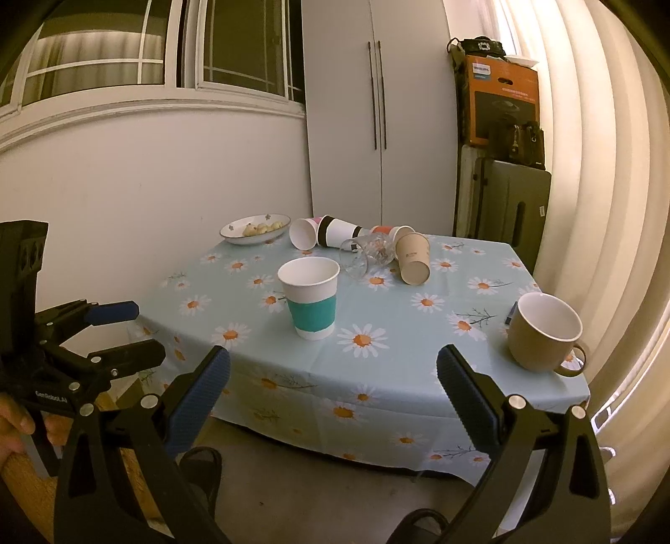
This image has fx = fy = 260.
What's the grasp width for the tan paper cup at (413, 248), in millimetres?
About 56 millimetres.
